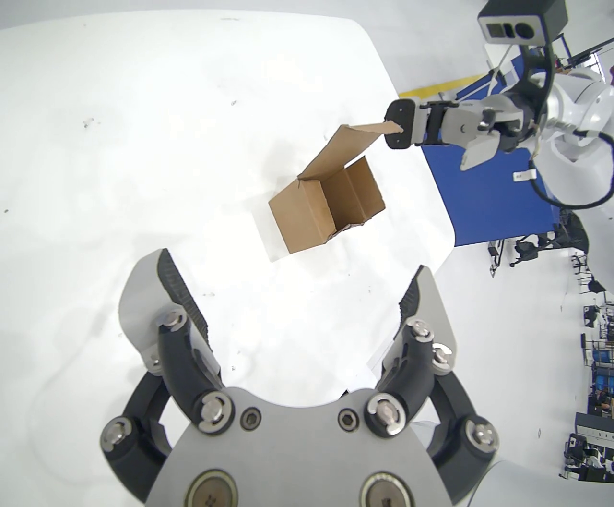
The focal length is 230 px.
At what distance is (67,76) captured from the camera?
21.4cm

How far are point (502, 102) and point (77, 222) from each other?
44.8 centimetres

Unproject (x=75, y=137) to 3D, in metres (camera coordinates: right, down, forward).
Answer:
(-0.227, -0.124, 0.215)

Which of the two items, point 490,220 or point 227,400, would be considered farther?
point 490,220

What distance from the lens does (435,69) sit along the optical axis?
2344 mm

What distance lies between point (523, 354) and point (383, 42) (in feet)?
12.504

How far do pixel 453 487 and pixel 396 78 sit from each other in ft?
8.550

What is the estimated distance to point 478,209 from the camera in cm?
97.1

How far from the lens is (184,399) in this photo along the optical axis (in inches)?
2.44

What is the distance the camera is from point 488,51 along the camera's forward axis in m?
1.365

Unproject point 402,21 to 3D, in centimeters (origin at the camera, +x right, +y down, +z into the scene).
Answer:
(103.9, -239.9, 212.2)

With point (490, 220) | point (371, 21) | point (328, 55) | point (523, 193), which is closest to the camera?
point (328, 55)

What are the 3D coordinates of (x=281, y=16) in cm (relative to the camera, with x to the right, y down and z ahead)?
(-3.1, -42.8, 37.7)

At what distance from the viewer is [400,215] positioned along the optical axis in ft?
1.581

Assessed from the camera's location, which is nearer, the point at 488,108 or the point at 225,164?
the point at 488,108

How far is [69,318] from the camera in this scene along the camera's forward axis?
7.83 inches

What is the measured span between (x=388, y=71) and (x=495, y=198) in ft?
5.439

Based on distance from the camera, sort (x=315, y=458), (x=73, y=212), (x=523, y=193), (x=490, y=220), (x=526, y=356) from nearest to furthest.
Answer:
(x=315, y=458) < (x=73, y=212) < (x=523, y=193) < (x=490, y=220) < (x=526, y=356)

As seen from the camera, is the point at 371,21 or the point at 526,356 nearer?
the point at 371,21

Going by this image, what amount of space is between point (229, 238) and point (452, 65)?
3.843 meters

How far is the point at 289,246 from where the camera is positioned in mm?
324

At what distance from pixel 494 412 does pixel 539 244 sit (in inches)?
79.57

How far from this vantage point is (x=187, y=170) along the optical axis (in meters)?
0.271
